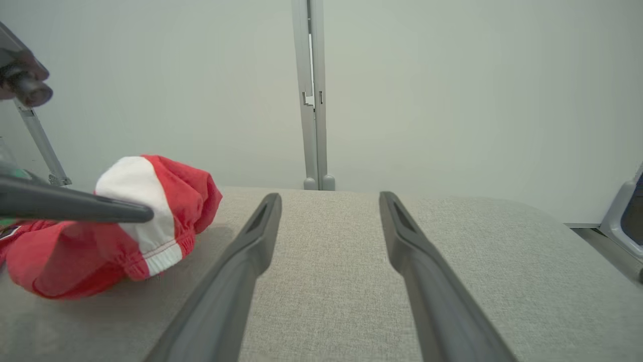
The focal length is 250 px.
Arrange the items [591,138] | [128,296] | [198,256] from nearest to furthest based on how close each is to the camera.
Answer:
[128,296] → [198,256] → [591,138]

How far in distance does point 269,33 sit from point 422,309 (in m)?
0.699

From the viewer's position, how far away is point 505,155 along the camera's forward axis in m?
0.689

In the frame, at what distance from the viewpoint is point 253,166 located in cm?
78.5

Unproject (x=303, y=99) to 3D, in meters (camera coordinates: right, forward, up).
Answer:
(-0.047, 0.679, 0.218)

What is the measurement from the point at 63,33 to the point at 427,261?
3.528 ft

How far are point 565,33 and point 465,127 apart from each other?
29.5 cm

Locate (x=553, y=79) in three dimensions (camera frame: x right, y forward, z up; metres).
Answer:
(0.580, 0.590, 0.248)

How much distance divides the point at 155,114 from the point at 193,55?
23.0 cm

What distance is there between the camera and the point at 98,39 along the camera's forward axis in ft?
2.184

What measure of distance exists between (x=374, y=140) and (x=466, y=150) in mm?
260

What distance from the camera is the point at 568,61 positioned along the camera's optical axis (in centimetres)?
56.8

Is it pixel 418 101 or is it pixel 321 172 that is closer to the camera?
pixel 418 101

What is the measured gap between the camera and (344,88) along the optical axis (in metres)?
0.661

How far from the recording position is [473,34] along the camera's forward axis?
0.571m

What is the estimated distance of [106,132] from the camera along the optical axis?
0.797 meters

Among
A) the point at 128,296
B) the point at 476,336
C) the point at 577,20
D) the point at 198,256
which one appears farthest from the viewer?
the point at 577,20

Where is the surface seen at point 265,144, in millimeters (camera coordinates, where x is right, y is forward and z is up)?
(-166, 747, 106)

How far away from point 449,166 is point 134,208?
760 mm

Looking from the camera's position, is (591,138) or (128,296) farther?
(591,138)

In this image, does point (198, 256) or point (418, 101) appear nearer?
point (198, 256)

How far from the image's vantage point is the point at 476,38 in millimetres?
574

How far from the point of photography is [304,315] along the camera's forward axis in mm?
222
